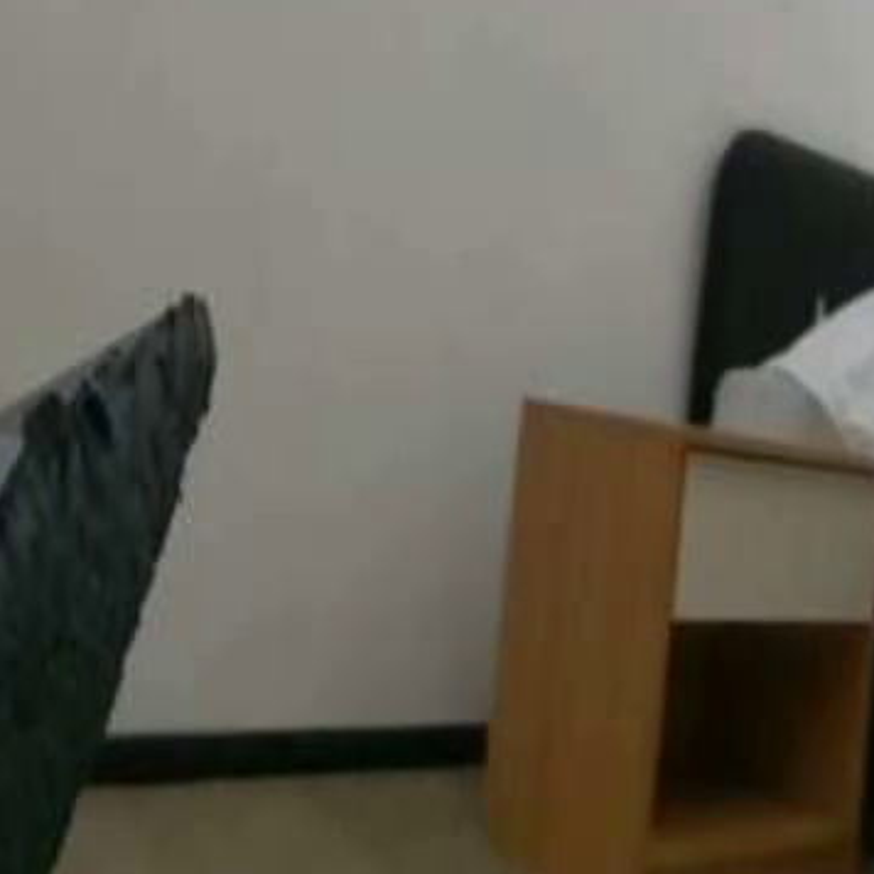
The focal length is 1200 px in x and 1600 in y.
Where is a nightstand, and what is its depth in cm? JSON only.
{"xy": [708, 759], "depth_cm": 166.9}
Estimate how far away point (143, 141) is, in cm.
151.6
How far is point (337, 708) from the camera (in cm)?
169.5
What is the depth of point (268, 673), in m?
1.632
